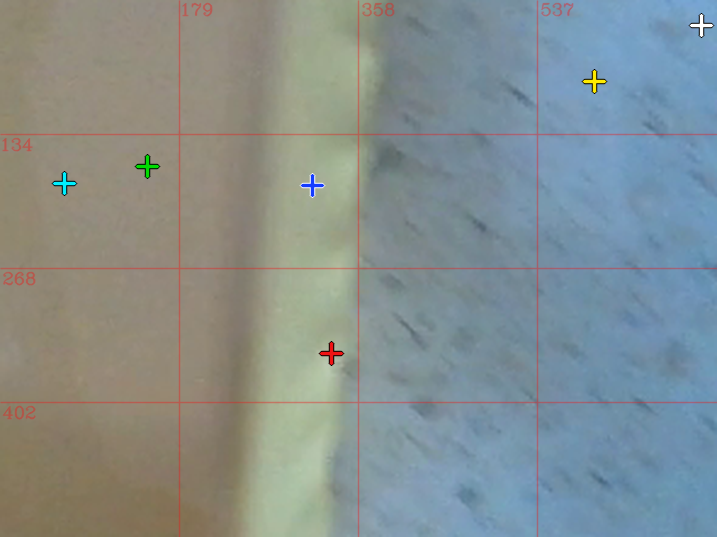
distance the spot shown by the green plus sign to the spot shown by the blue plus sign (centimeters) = 3.5
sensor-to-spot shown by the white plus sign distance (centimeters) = 14.5
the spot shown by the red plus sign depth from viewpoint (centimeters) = 17.2
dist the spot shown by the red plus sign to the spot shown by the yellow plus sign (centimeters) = 6.6
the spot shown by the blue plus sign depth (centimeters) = 16.2
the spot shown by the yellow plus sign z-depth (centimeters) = 15.1
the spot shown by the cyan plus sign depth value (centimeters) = 18.4
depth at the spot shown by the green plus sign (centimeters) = 17.7
